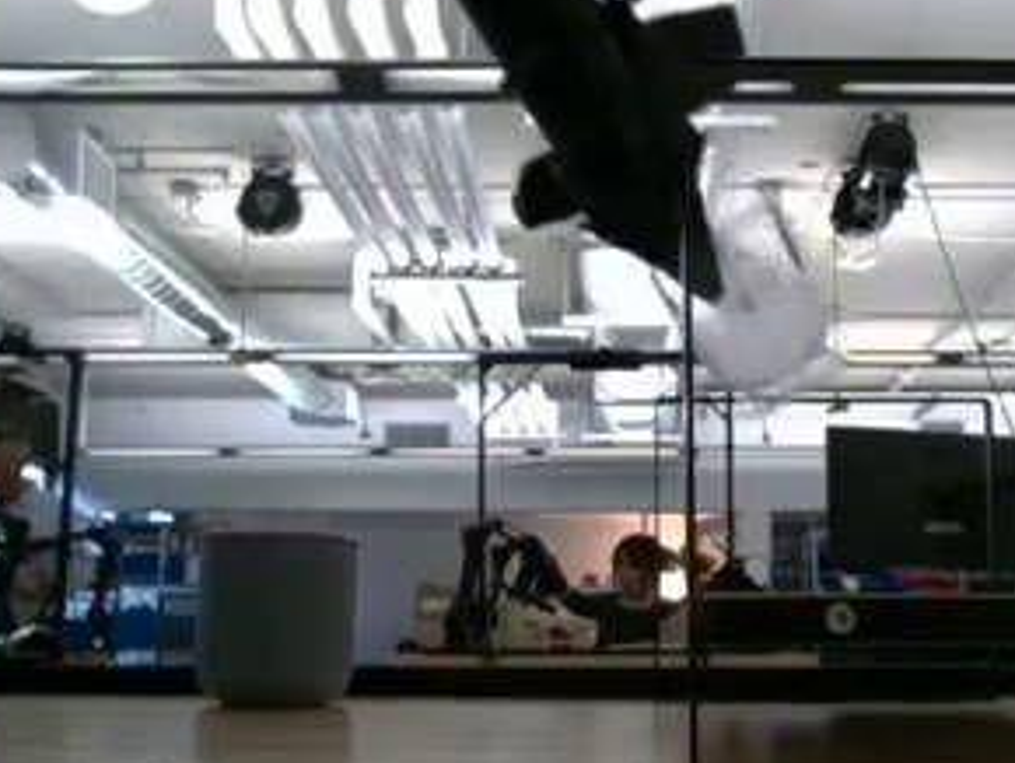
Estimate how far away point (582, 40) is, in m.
0.524
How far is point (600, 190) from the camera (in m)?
0.568
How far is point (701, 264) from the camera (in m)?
0.565
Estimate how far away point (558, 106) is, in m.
0.533
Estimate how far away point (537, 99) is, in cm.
53.8
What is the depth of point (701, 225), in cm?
56.0
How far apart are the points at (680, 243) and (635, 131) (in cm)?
8.7
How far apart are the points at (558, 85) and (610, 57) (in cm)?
2.8
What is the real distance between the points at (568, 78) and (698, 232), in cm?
9.4
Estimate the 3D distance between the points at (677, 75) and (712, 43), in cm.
2.2
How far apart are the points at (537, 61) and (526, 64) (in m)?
0.005
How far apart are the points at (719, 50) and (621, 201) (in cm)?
8.4
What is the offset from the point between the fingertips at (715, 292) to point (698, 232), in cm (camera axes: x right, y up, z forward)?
-1.0, 2.6, -1.7
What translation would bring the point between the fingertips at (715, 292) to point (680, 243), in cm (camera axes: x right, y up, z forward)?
-1.9, 2.0, -2.1
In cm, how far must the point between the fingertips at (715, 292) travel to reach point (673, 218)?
4.5
